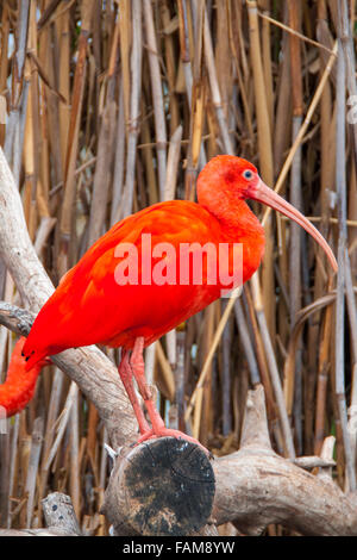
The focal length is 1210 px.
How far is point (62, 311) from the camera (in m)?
1.53
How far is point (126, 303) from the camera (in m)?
1.52
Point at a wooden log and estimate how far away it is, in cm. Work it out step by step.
Pixel: (160, 489)
Edge pixels: (101, 510), (212, 470)
Apparent size = √((212 - 101)² + (510 - 470)²) = 118 px
Real size ≈ 14.5 cm
Depth = focal length · real size / apparent size = 1210 · 14.5 / 118 = 148.7 cm
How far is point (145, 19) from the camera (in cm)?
196.6
